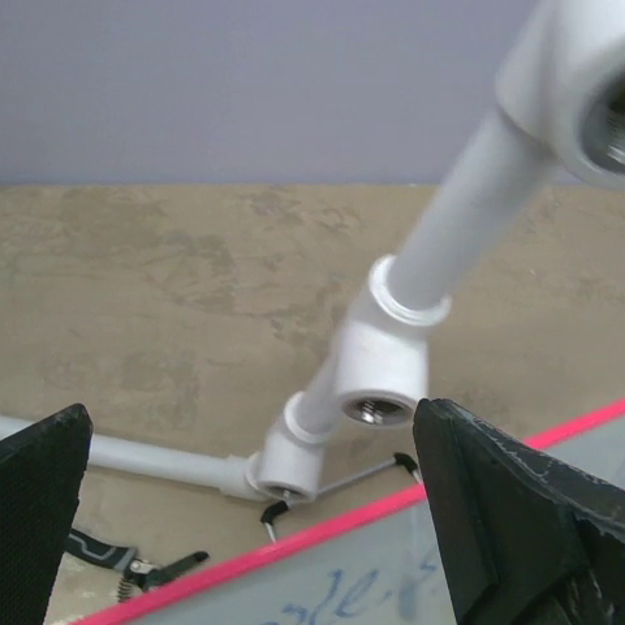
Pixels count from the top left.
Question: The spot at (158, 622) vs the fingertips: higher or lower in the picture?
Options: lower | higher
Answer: lower

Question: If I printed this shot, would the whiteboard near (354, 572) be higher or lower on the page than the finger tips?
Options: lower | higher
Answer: lower

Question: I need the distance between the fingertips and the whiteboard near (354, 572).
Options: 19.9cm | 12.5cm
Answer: 12.5cm

